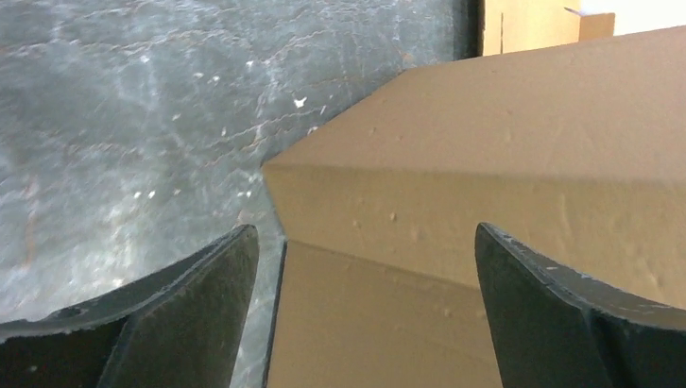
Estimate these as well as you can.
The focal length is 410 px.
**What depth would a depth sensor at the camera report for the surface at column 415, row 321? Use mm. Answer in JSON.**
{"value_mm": 217}

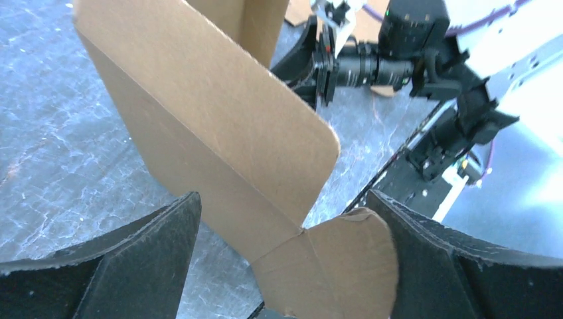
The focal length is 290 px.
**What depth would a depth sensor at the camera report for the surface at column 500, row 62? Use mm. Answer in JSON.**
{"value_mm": 348}

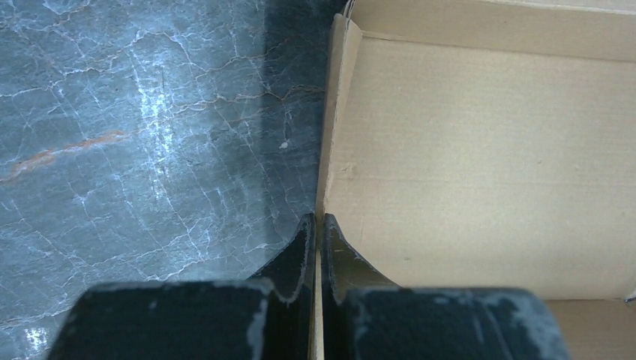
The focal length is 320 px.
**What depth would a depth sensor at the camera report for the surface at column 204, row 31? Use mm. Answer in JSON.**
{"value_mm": 156}

